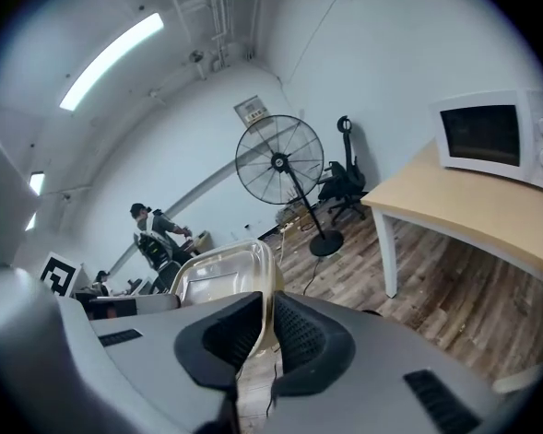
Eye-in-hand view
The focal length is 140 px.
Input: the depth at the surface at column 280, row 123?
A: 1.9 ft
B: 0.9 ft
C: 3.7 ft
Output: C
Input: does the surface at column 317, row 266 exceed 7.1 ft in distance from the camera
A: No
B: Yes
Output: A
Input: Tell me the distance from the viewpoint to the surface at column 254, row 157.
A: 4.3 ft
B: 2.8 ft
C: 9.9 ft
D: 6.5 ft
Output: A
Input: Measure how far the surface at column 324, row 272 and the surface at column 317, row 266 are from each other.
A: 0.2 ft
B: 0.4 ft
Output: B
